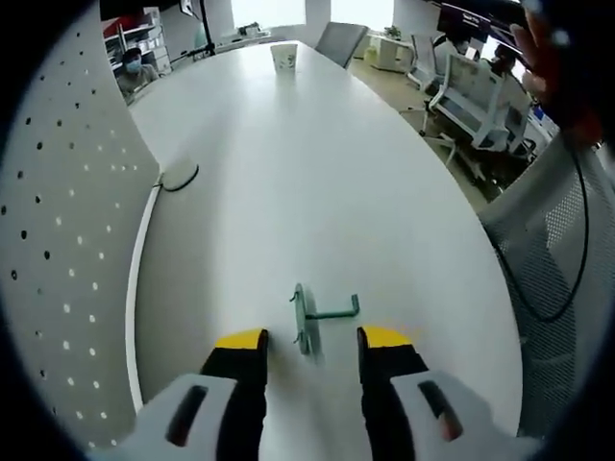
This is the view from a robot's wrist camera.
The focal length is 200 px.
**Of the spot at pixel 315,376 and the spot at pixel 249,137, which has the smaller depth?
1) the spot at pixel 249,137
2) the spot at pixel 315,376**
2) the spot at pixel 315,376

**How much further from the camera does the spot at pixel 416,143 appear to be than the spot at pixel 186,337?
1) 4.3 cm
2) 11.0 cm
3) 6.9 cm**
2) 11.0 cm

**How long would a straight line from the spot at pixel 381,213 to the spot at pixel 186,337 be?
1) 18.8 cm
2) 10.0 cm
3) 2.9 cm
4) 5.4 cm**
1) 18.8 cm

